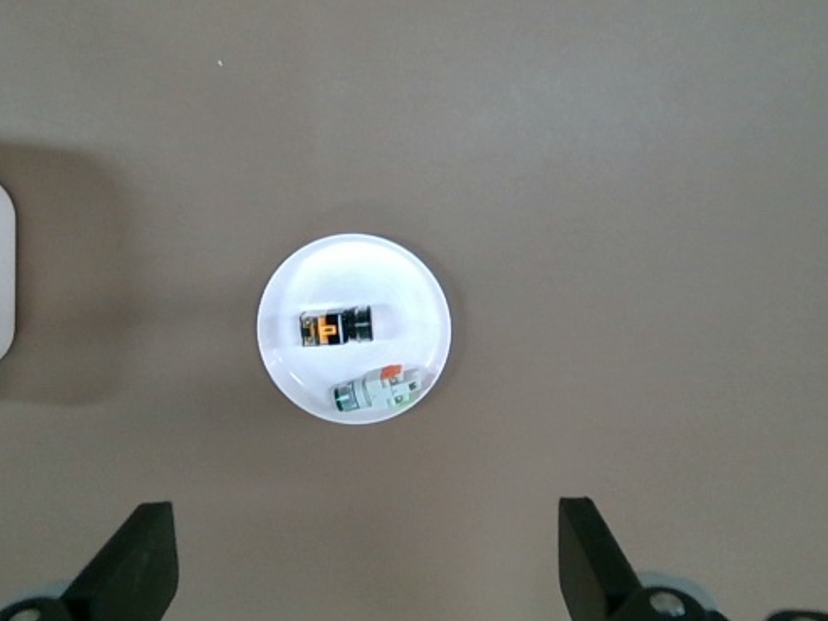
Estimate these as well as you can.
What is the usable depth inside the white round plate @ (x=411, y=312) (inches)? 0.5 inches.
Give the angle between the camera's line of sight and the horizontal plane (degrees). 79 degrees.
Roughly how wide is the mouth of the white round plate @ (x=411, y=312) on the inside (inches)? 6.7 inches.
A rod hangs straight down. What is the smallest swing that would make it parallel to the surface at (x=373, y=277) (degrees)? 88 degrees.
